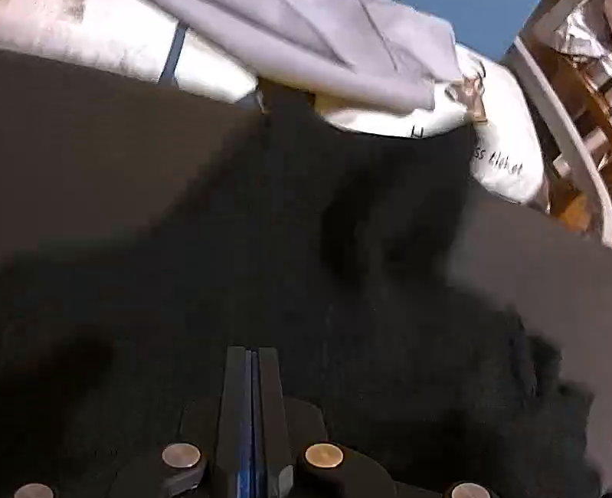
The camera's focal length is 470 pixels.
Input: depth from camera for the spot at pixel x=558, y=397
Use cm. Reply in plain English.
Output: Depth: 31 cm.
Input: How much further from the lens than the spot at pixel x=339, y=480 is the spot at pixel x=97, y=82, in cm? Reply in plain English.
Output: Close to 17 cm.
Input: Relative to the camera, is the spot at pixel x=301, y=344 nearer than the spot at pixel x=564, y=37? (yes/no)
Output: Yes.
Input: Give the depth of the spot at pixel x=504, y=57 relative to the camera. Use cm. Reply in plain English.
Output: Around 90 cm.
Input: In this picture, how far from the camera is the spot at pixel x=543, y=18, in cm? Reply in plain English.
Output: About 106 cm from the camera.
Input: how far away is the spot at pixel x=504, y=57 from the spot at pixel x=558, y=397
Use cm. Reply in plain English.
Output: Estimated: 83 cm.
